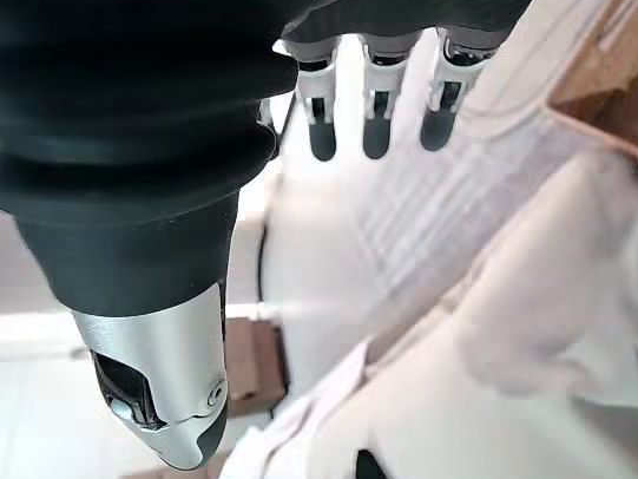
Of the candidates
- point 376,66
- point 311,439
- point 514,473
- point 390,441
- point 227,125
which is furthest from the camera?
point 311,439

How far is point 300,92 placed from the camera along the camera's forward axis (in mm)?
144

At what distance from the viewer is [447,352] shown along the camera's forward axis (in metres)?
0.456

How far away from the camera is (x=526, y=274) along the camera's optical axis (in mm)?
432

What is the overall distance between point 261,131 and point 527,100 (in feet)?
2.925

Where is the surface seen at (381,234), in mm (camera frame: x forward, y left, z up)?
(1271, -218, 19)

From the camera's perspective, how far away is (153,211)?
0.054m

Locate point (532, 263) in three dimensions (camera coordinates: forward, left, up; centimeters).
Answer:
(43.6, -25.3, -2.9)

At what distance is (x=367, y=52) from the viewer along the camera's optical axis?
0.133 m

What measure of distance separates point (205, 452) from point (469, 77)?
148 mm

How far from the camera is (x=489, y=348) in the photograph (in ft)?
1.347

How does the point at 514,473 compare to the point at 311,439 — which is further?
the point at 311,439

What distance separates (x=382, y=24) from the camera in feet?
0.337

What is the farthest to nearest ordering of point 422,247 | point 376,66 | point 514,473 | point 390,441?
1. point 422,247
2. point 390,441
3. point 514,473
4. point 376,66

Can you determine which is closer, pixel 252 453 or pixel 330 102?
pixel 330 102

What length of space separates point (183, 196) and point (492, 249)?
573mm

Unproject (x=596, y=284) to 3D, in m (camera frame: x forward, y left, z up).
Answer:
(0.390, -0.294, -0.048)

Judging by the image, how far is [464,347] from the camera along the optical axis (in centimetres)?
43.8

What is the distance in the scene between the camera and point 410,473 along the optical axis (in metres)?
0.446

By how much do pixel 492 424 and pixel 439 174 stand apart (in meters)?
0.757

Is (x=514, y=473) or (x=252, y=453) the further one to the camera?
(x=252, y=453)

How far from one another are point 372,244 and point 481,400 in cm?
93.7

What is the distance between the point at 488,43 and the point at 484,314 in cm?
38.8
